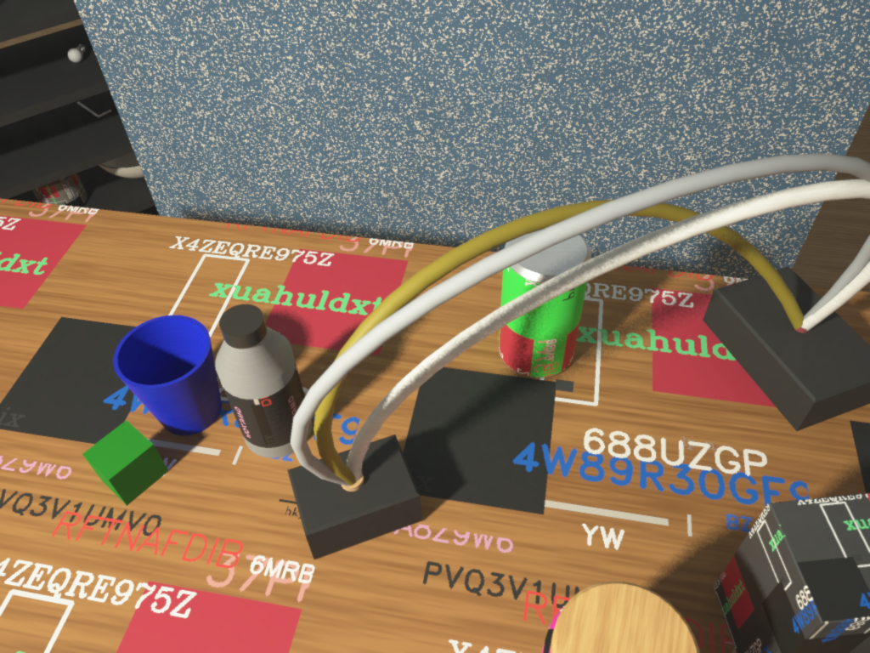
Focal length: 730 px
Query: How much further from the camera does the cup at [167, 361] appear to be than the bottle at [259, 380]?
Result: Roughly 3.6 in
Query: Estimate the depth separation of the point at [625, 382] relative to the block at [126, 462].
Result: Roughly 3.3 in
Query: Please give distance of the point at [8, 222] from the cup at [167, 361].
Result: Roughly 13.0 in
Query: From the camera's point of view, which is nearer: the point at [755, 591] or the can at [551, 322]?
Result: The point at [755, 591]
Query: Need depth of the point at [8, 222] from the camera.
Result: Roughly 30.8 in
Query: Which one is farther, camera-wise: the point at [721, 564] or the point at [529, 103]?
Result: The point at [529, 103]
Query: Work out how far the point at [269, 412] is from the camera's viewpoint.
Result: Roughly 21.1 in
